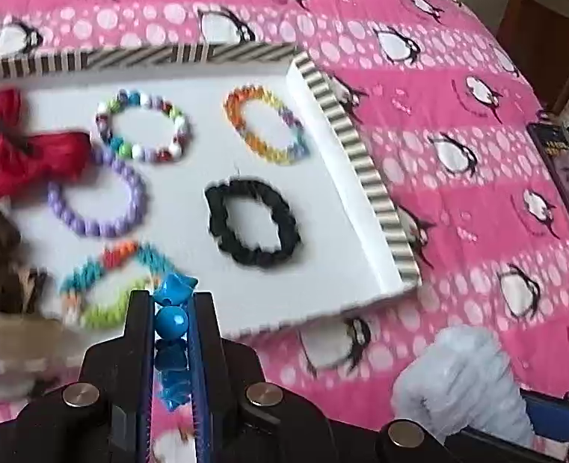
Looking at this photo, what's the depth of the black scrunchie at [252, 221]? Roughly is fine.

313 mm

Work out how far pixel [401, 269] is from the camera's viewpoint. Roughly is fine.

302 mm

Where in the image do you see the red bow, and how far from the camera (in mm)?

[16, 149], 259 mm

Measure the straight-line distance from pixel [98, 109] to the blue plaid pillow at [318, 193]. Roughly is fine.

not visible

